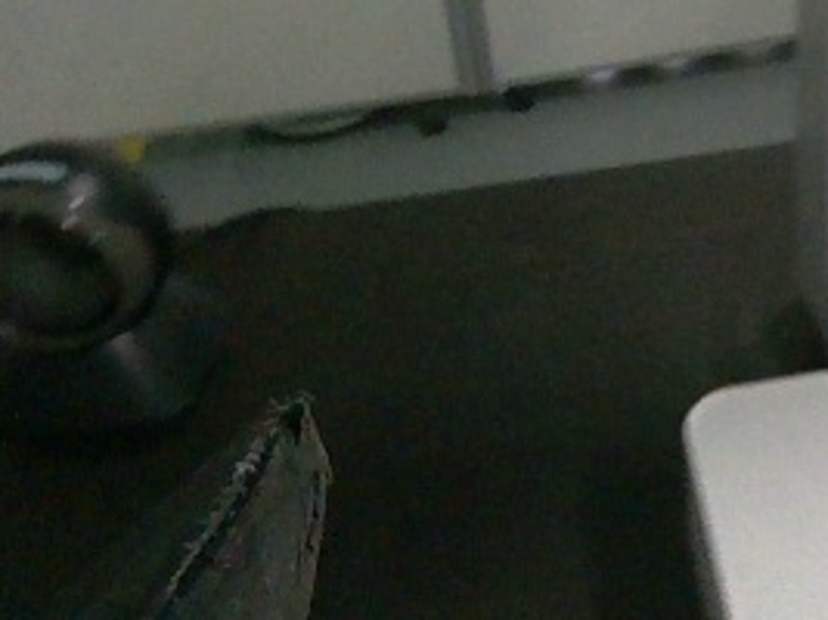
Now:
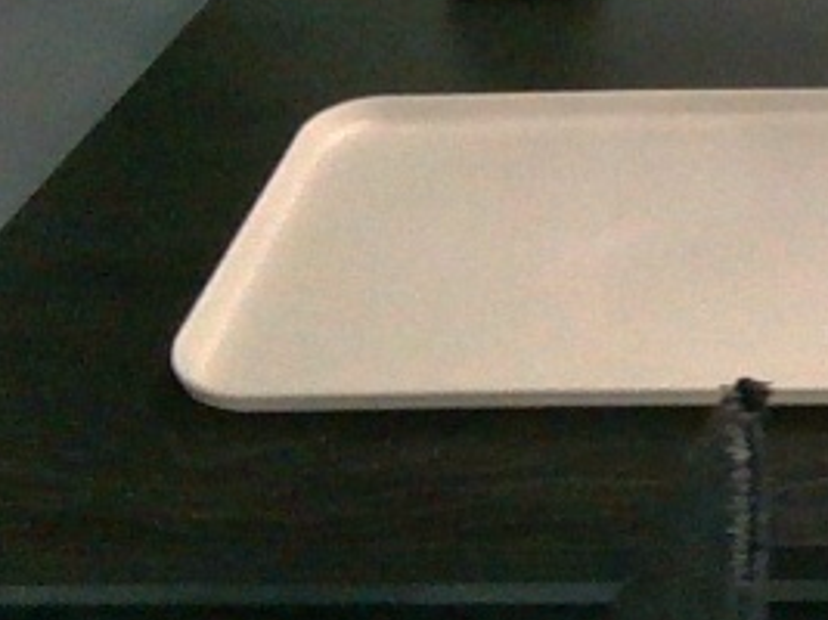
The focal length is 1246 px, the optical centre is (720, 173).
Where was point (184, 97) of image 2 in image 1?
out of view
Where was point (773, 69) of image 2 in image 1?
[423, 568]
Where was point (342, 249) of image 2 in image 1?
out of view
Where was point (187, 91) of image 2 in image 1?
out of view
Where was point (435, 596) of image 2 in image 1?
out of view
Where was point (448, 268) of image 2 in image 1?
out of view
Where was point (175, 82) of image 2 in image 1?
out of view
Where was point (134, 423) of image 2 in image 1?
out of view
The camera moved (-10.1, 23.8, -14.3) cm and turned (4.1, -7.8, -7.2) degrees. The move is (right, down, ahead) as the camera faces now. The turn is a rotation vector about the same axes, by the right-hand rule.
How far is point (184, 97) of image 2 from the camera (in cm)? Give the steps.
Match in image 1: out of view, so can't triangulate
Estimated depth ≈ 63.8 cm
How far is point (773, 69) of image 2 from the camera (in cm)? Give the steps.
Match in image 1: (423, 568)
Lens distortion: small
Corrected for the turn = (423, 568) rotated by (-4.1, 7.8, 7.2) degrees = (540, 627)
Parallax in y = 627 − 69 = 558 px
Pixels from centre = 627 − 173 = 454 px
Depth = (focal length × move down − pixels from centre × move ahead) ÷ parallax = (1246 × 23.8 − 454 × (-14.3)) ÷ 558 = (29654.8 − (-6492.2)) ÷ 558 = 36147 ÷ 558 = 64.8 cm
